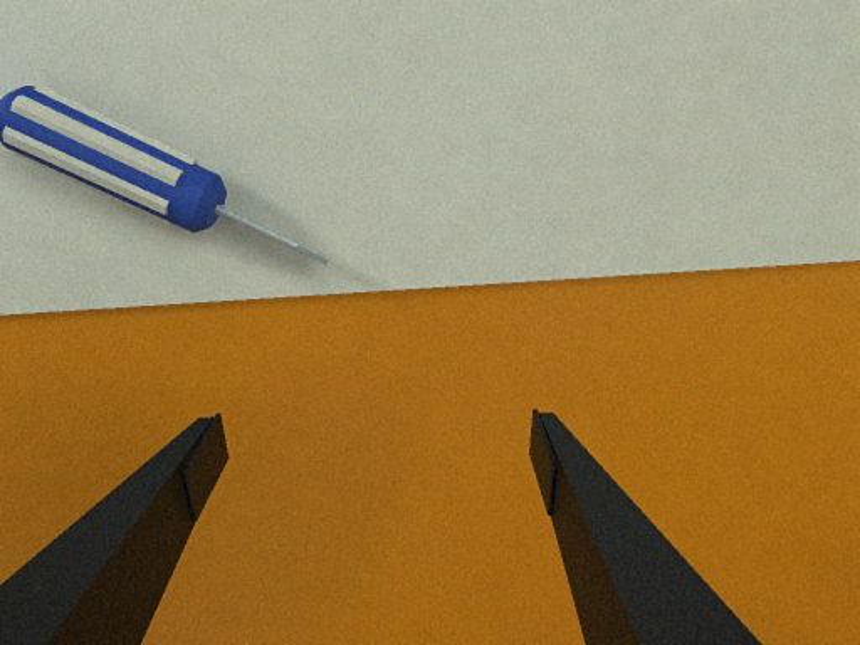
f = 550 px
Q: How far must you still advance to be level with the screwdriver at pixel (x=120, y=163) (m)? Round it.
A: 0.05 m
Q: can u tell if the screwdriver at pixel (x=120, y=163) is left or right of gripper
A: left
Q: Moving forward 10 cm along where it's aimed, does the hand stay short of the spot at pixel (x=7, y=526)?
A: no
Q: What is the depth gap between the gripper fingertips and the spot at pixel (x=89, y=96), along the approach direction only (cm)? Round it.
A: 7 cm
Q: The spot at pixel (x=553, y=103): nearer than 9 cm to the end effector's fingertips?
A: no
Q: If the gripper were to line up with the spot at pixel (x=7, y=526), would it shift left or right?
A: left
